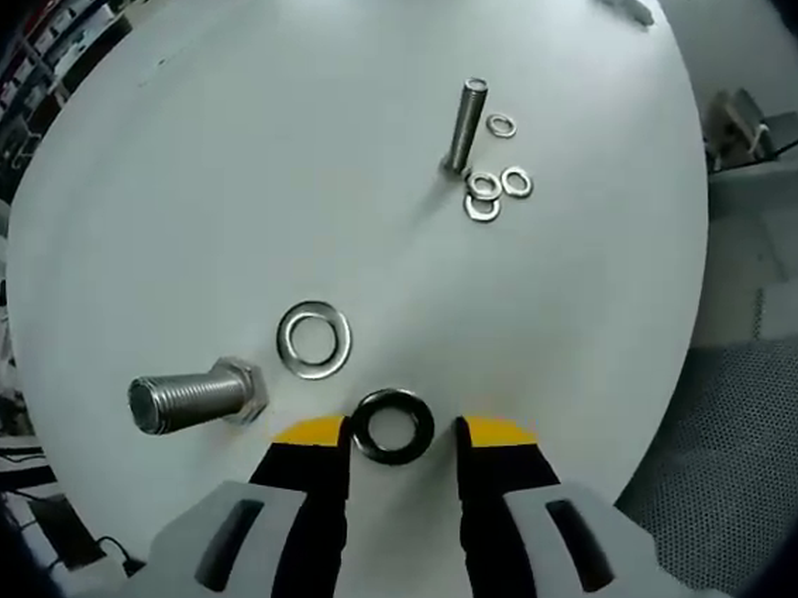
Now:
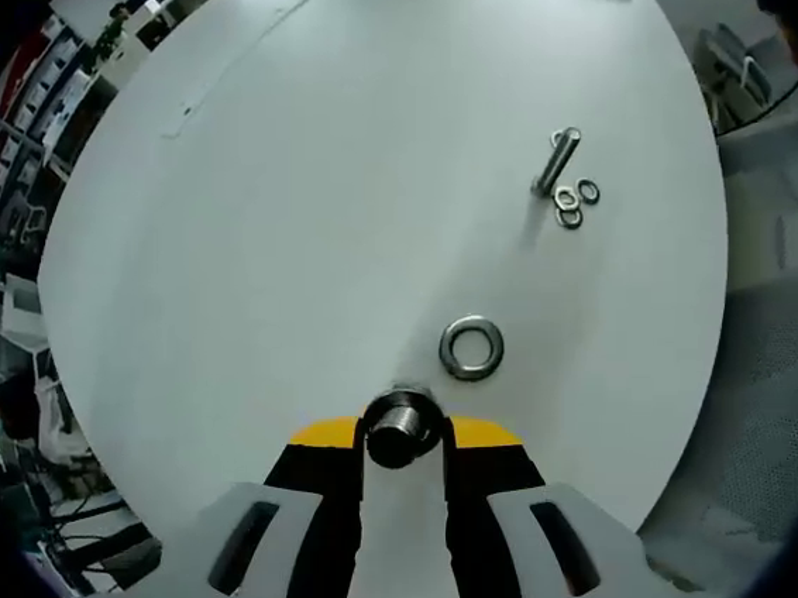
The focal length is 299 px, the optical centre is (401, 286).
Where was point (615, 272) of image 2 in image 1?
[536, 288]
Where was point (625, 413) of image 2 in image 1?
hidden
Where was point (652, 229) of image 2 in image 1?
[603, 246]
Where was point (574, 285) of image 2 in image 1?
[471, 292]
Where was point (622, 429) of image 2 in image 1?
hidden
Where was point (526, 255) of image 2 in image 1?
[413, 244]
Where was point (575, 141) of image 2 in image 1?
[481, 95]
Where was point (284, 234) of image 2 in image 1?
[183, 186]
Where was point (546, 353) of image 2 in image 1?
[412, 370]
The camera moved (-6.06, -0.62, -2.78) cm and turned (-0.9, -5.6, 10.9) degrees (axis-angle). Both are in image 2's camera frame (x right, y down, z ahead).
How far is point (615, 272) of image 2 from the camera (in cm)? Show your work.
Match in image 1: (536, 288)
Lens distortion: too large to triangulate
Depth by eye ≈ 15.9 cm
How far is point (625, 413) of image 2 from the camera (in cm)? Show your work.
Match in image 1: hidden, so can't triangulate
Depth by eye ≈ 14.1 cm
